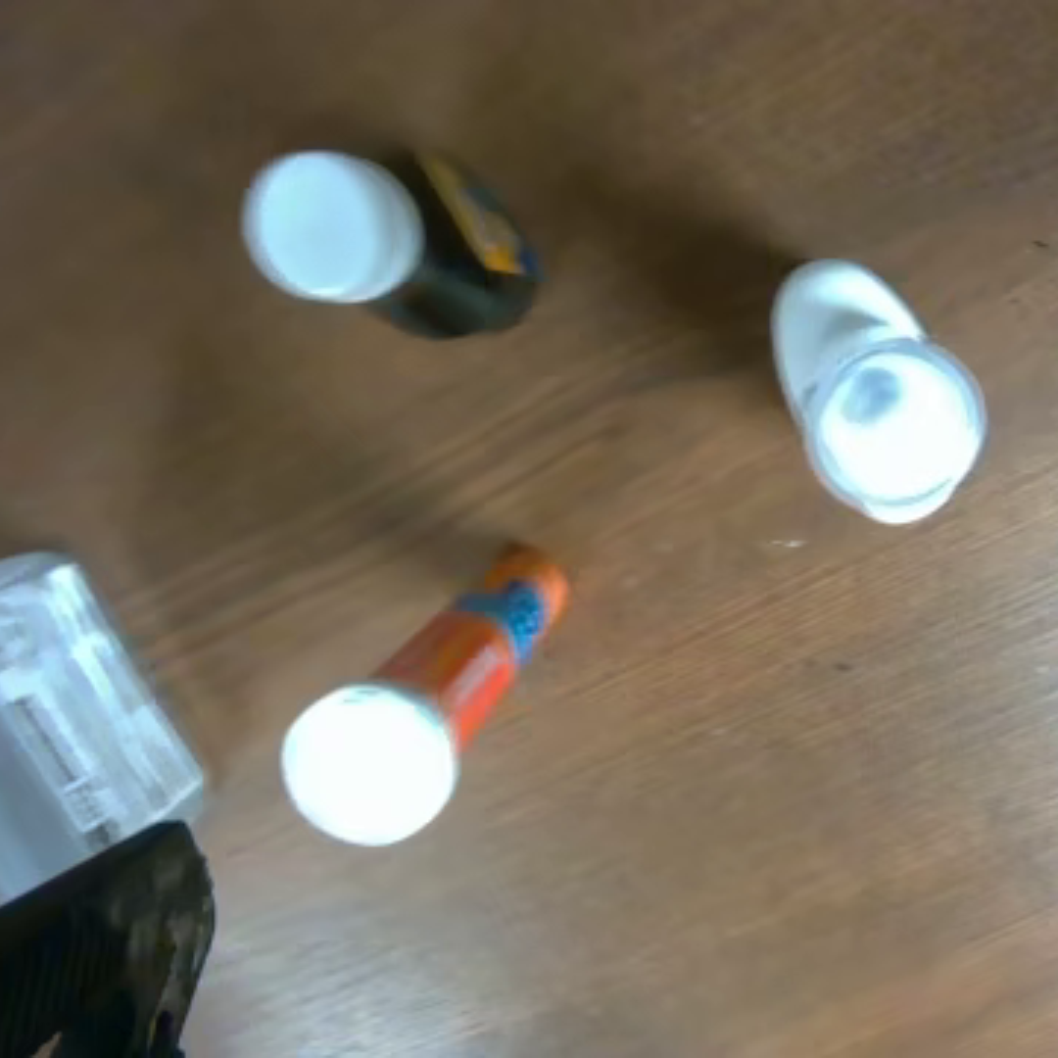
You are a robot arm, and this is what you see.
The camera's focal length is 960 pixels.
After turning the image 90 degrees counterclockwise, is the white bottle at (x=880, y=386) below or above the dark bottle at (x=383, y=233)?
Above

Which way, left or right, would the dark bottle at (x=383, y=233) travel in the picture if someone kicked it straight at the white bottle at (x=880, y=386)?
Right

